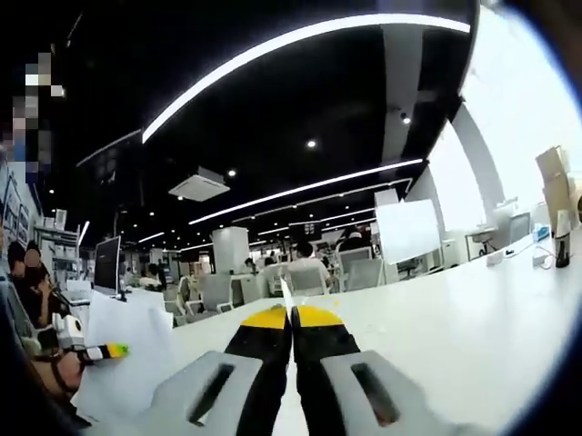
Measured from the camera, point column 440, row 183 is 3.23 m away.
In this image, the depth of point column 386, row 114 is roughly 2.33 m.
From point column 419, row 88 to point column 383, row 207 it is 1.99 m.
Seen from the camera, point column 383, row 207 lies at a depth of 1.83 m.
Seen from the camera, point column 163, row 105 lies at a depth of 1.76 m.
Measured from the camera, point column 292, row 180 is 4.42 m away.
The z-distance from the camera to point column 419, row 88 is 1.79 m.
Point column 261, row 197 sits 4.85 m from the camera.
